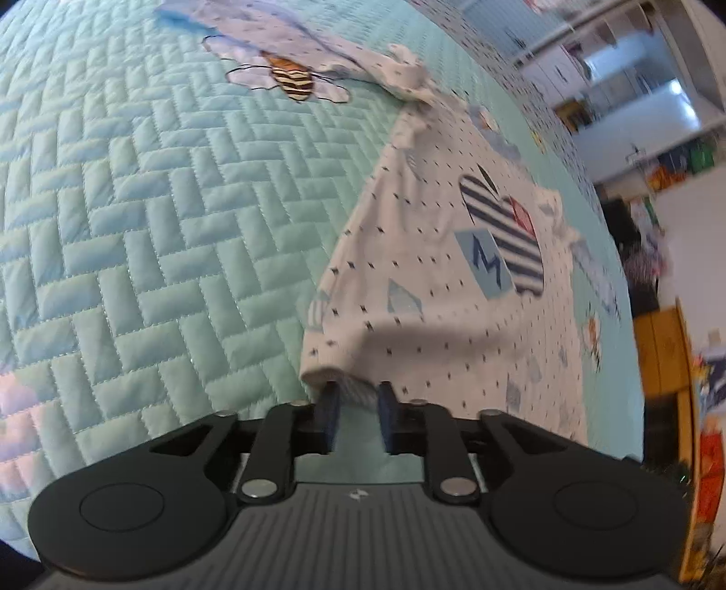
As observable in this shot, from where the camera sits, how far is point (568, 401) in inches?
12.99

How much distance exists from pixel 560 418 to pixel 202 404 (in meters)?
0.348

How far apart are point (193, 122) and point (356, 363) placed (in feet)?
0.545

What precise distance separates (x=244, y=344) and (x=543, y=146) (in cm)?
88.6

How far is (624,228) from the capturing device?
1.502 meters

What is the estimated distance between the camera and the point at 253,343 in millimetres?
148

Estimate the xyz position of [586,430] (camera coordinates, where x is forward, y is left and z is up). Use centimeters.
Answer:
(35.5, -30.7, -16.5)

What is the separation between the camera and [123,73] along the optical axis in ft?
0.444

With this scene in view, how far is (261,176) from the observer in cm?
17.7

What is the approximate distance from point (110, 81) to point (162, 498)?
0.224 meters

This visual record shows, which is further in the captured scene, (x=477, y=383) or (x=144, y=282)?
(x=477, y=383)

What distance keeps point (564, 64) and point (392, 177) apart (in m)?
2.468

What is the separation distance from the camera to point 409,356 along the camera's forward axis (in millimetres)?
197

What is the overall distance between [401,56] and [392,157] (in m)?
0.172

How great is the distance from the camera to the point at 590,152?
2282 mm

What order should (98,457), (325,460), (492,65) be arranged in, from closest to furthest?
(98,457), (325,460), (492,65)

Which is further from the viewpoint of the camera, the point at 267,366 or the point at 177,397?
the point at 267,366

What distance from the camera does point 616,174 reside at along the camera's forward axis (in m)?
1.944

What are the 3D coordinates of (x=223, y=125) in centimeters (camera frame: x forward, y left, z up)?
(17.1, 8.1, 11.0)

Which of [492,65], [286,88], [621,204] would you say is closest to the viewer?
[286,88]

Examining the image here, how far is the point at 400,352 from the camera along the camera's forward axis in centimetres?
19.3

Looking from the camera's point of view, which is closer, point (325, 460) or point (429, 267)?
point (325, 460)

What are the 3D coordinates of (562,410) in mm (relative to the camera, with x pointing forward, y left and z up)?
(316, -230, -115)
